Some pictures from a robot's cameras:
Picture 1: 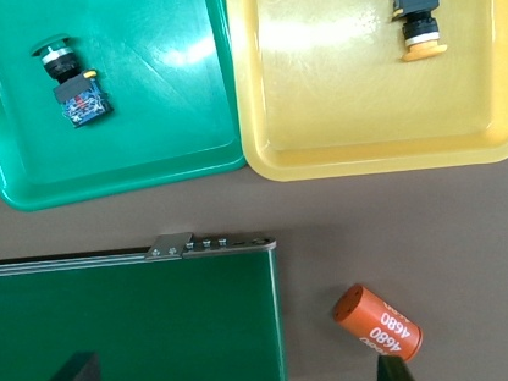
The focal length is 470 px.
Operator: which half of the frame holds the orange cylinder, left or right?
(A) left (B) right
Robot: (B) right
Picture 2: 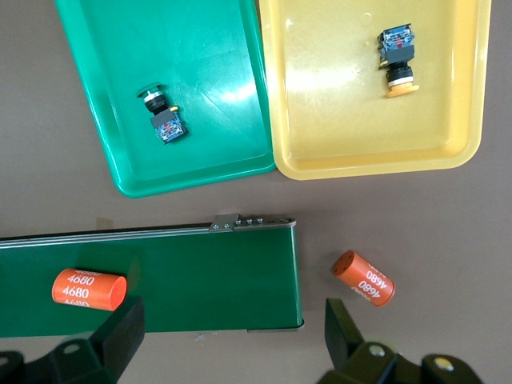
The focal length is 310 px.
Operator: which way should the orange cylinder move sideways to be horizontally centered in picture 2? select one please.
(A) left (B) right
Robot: (B) right
